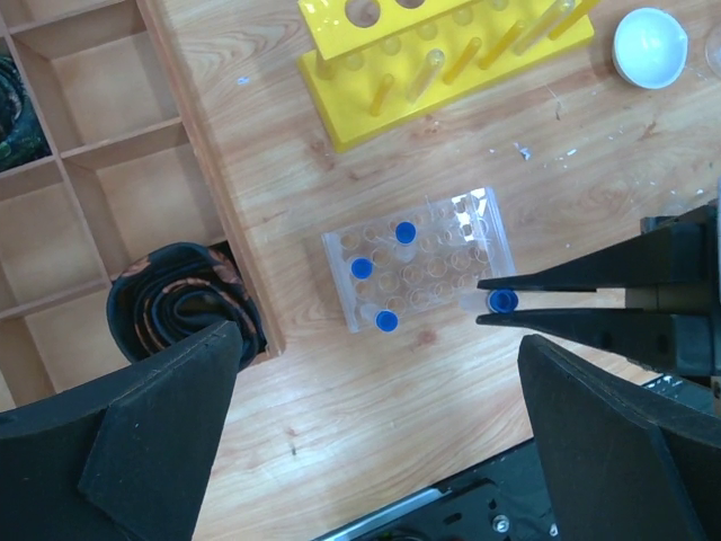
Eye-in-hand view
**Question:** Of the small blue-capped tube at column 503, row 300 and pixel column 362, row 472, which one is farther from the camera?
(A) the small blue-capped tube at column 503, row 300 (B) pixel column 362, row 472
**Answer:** B

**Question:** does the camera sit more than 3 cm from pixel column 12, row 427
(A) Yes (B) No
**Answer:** A

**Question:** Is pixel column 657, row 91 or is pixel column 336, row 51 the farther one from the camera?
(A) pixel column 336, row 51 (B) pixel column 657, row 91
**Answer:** B

